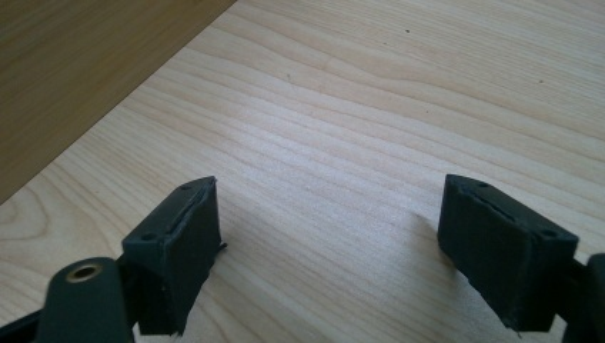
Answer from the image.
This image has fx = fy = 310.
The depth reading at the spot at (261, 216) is 11 cm.
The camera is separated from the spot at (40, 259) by 10 cm.
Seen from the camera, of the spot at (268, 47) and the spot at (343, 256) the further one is the spot at (268, 47).
